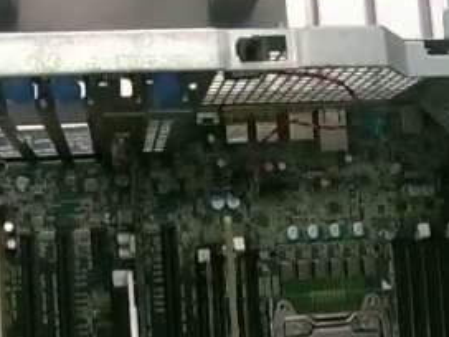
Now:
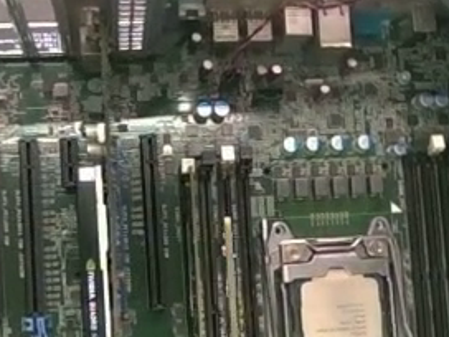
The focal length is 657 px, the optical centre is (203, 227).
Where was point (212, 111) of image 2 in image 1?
[224, 204]
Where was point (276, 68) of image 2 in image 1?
[281, 165]
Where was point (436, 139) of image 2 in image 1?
[422, 228]
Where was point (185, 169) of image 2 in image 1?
[201, 259]
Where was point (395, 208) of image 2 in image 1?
[386, 285]
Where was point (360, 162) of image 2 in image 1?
[355, 245]
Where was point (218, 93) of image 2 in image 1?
[230, 185]
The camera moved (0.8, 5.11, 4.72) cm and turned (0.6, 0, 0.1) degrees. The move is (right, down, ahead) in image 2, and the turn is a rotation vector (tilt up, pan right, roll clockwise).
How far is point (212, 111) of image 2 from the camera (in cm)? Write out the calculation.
In image 1: (224, 204)
Lens distortion: small
Without the rotation = (224, 204) rotated by (-0.6, 0, -0.1) degrees = (224, 211)
Shift in y = 211 − 111 = 100 px
Pixels from centre = 211 − 227 = -16 px
Depth = (focal length × move down − pixels from centre × move ahead) / shift = (657 × 5.11 − (-16) × 4.72) / 100 = (3357.27 − (-75.52)) / 100 = 3432.79 / 100 = 34.3 cm
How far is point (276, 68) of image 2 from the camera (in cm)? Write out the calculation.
In image 1: (281, 165)
Lens distortion: small
Without the rotation = (281, 165) rotated by (-0.6, 0, -0.1) degrees = (281, 172)
Shift in y = 172 − 68 = 104 px
Pixels from centre = 172 − 227 = -55 px
Depth = (focal length × move down − pixels from centre × move ahead) / shift = (657 × 5.11 − (-55) × 4.72) / 104 = (3357.27 − (-259.6)) / 104 = 3616.87 / 104 = 34.8 cm
